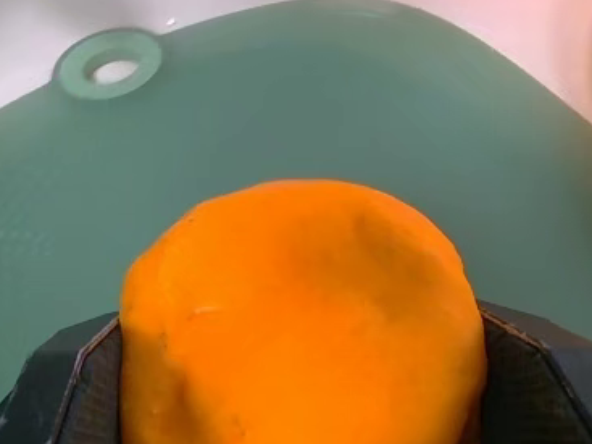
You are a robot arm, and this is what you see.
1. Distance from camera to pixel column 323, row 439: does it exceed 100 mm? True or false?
False.
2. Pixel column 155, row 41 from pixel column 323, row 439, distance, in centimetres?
Estimated: 17.6 cm.
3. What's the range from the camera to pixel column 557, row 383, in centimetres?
It's about 7.1 cm away.
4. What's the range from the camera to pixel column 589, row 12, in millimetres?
217 mm.
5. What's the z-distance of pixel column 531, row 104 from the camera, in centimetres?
The camera is 19.2 cm from pixel column 531, row 104.
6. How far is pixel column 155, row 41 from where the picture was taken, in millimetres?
217 mm or so.
